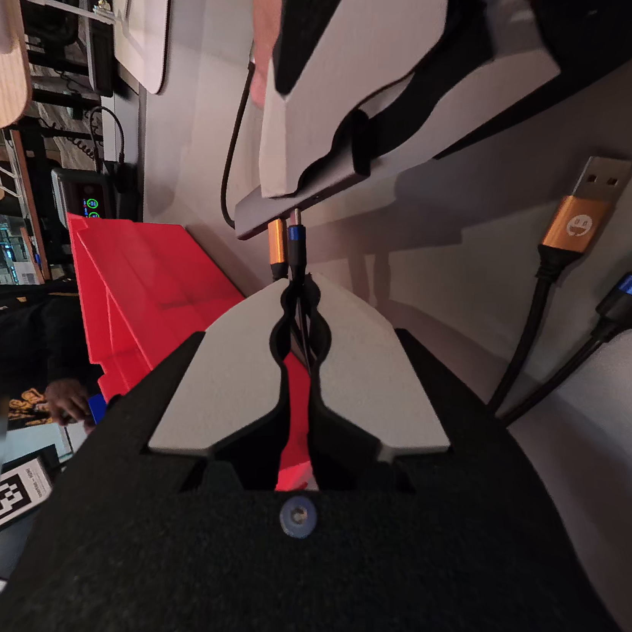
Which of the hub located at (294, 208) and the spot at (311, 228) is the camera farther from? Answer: It's the spot at (311, 228).
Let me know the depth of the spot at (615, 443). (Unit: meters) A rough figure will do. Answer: 0.12 meters from the camera.
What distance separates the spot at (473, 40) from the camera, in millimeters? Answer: The spot at (473, 40) sits about 76 millimeters away.
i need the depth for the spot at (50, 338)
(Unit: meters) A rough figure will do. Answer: Close to 0.93 meters.
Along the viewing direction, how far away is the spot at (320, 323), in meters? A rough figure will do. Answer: Approximately 0.10 meters.
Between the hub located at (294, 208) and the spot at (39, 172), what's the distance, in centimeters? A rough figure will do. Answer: I'd say 257 centimeters.
